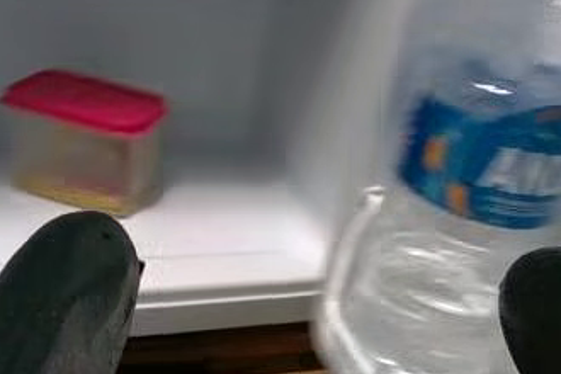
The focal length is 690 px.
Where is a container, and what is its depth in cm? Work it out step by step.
Position in the image: (85, 133)
Endpoints: (12, 125), (158, 157)
Span in pixels = √((158 − 12)² + (157 − 125)²) = 149 px
Real span ≈ 9.2 cm
Distance from the camera = focal length × real span / span in pixels = 690 × 9.2 / 149 = 42.6 cm
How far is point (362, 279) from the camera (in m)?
0.287
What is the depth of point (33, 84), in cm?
43.4
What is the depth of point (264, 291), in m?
0.412
